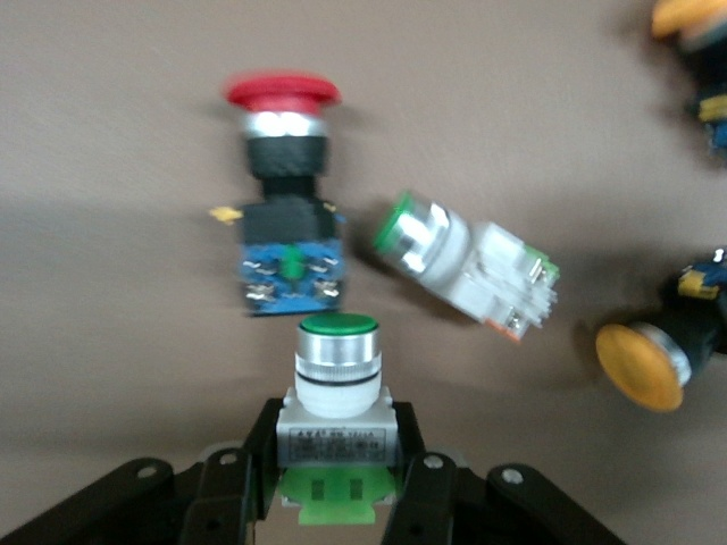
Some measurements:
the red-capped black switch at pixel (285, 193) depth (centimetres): 14.2
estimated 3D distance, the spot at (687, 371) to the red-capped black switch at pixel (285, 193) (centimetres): 16.3
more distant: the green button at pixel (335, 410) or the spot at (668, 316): spot at (668, 316)
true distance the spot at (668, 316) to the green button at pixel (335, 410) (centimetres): 14.4
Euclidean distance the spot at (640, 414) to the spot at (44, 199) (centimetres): 26.5
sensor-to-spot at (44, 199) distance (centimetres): 15.9
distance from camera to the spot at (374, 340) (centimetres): 13.4
